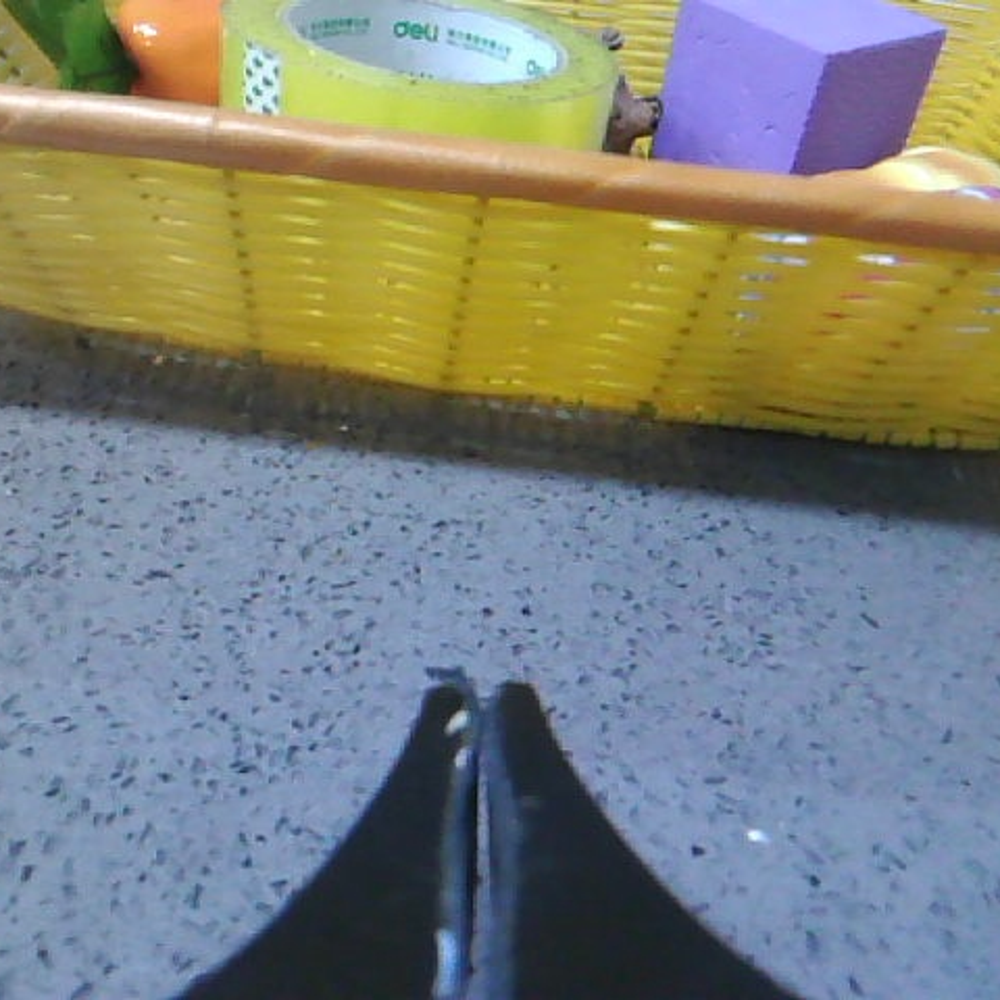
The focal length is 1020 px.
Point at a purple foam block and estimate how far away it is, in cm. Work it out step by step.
Pixel: (786, 80)
Endpoints: (668, 72), (923, 94)
Span in pixels = sqrt((923 - 668)**2 + (94 - 72)**2) = 256 px
Real span ~ 8.2 cm
Distance from the camera = focal length * real span / span in pixels = 1020 * 8.2 / 256 = 32.7 cm
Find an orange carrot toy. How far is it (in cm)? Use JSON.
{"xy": [163, 42], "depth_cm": 30.8}
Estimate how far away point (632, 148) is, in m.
0.368
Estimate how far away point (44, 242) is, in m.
0.202
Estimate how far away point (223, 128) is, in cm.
16.8
